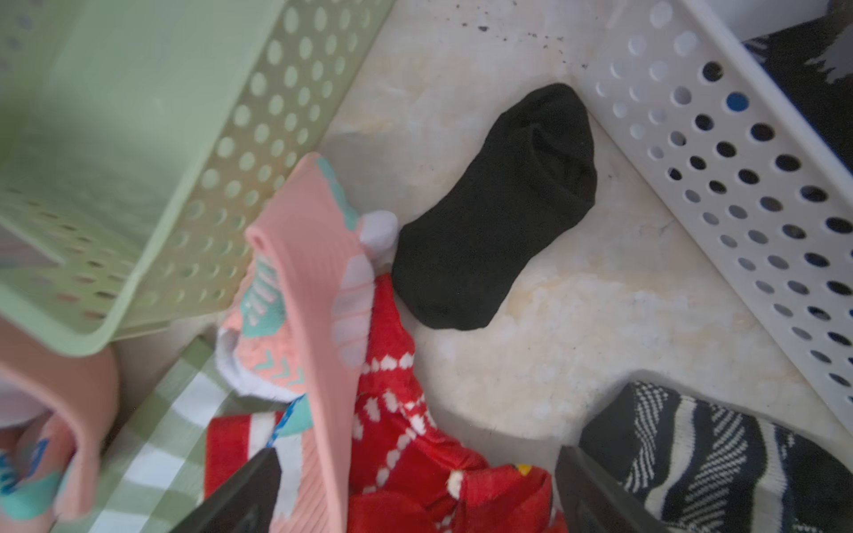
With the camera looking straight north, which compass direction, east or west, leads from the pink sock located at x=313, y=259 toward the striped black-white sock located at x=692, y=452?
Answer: east
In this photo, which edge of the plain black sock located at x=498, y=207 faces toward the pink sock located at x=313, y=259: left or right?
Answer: left
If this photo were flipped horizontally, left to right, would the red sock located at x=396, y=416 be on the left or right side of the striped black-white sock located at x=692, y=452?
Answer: right
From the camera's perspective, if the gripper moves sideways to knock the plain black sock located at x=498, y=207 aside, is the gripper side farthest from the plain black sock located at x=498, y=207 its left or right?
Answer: left
